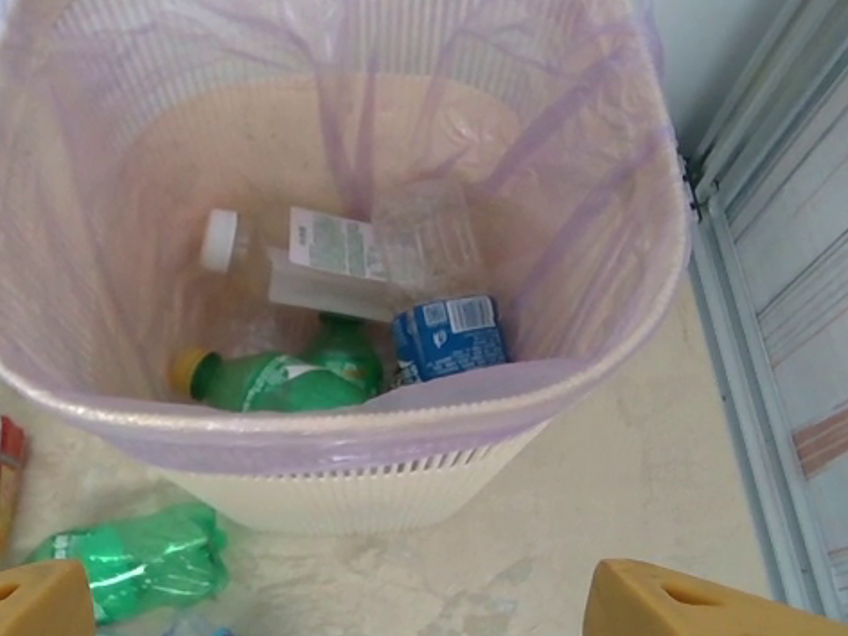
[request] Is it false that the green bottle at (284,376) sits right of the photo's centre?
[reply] yes
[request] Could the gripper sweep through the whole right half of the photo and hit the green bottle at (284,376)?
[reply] no
